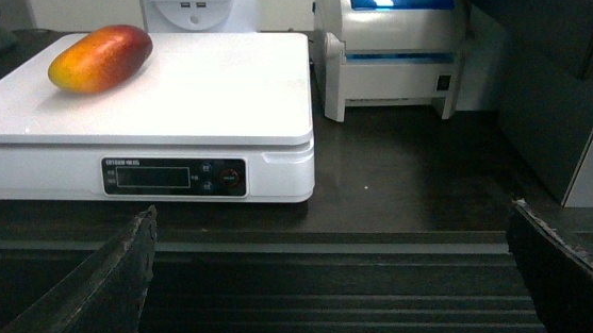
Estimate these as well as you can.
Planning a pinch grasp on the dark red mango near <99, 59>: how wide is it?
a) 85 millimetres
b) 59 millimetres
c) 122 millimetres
b) 59 millimetres
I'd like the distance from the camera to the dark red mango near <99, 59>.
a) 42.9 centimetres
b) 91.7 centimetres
a) 42.9 centimetres
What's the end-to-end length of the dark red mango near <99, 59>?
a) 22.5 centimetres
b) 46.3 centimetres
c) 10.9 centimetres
c) 10.9 centimetres
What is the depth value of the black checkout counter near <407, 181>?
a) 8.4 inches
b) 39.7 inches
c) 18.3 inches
c) 18.3 inches
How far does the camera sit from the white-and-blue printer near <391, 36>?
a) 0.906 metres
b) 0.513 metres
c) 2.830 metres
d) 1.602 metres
b) 0.513 metres
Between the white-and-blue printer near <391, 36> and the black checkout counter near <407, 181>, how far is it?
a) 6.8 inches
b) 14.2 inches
a) 6.8 inches
